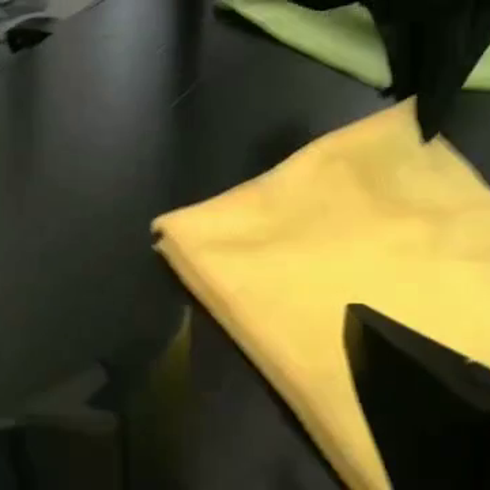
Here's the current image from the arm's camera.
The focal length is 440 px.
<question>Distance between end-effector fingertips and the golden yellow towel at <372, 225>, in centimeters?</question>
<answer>About 11.0 centimeters</answer>
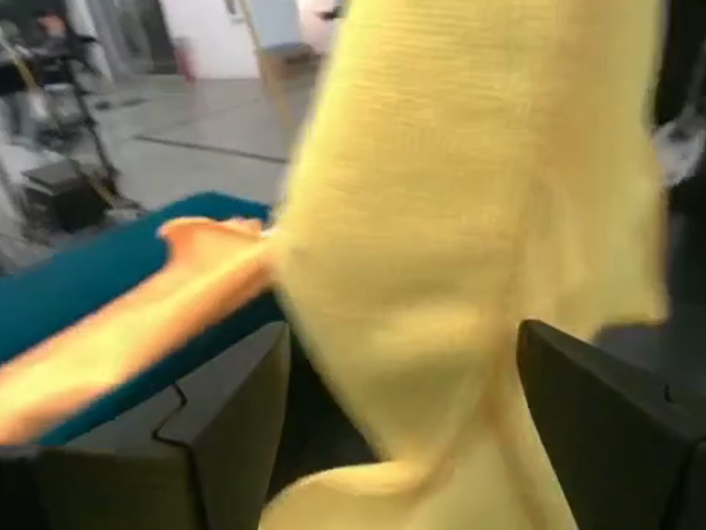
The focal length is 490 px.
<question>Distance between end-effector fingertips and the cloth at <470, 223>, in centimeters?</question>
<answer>About 3.3 centimeters</answer>
